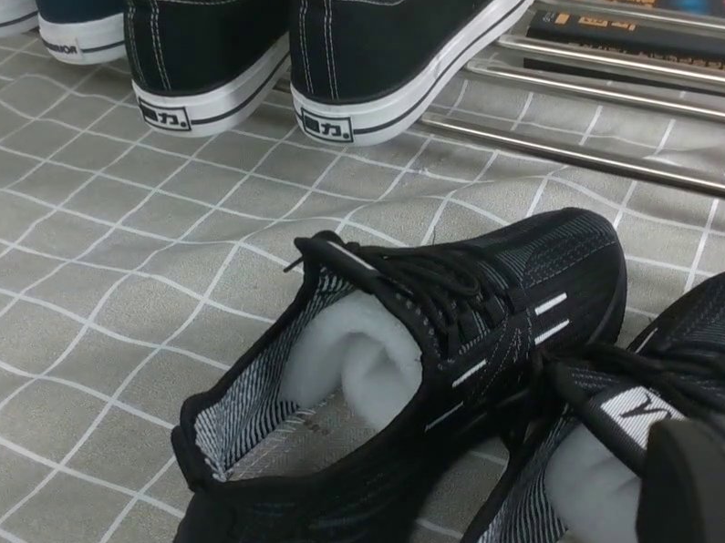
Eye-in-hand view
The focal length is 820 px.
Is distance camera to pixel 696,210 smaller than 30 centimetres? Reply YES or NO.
NO
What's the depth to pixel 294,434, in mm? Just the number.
387
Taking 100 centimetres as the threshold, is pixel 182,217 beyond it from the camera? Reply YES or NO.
NO
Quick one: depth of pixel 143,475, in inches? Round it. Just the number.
15
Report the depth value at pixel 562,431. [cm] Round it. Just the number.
28
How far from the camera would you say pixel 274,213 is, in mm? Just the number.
517
